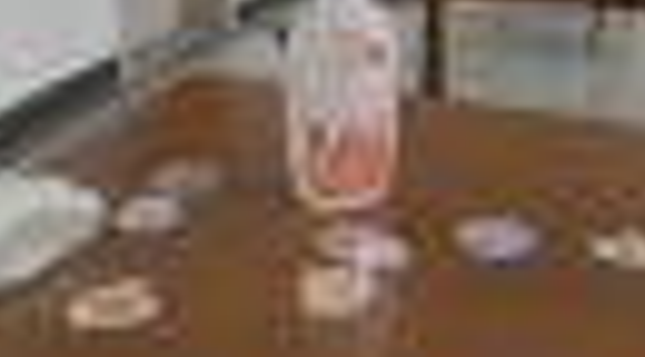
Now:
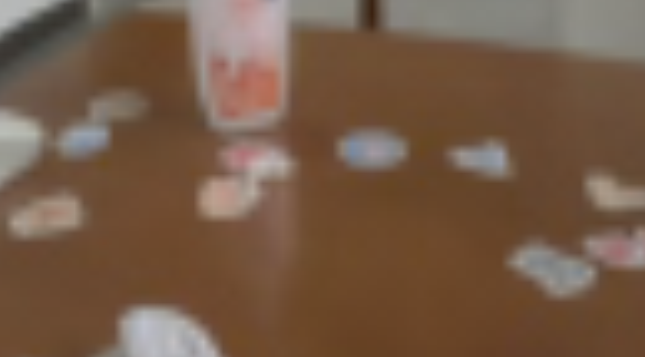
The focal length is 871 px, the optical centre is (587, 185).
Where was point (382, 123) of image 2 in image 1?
[505, 208]
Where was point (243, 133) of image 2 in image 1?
[341, 215]
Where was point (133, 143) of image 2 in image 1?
[210, 222]
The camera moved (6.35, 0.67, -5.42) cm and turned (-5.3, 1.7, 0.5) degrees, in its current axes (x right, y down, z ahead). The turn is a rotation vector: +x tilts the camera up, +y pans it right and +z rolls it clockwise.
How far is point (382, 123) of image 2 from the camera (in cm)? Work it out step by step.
Same point in image 1: (505, 208)
Lens distortion: small
Without the rotation = (505, 208) rotated by (5.3, -1.7, -0.5) degrees = (479, 128)
Shift in x = 479 - 382 = 97 px
Pixels from centre = 479 - 587 = -108 px
Depth = (focal length * move right - pixels from centre * move ahead) / shift = (871 * 6.35 - (-108) * (-5.42)) / 97 = (5530.85 - 585.36) / 97 = 4945.49 / 97 = 51.0 cm
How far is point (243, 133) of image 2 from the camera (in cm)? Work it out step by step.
Same point in image 1: (341, 215)
Lens distortion: too large to triangulate
Depth by eye ≈ 48.2 cm
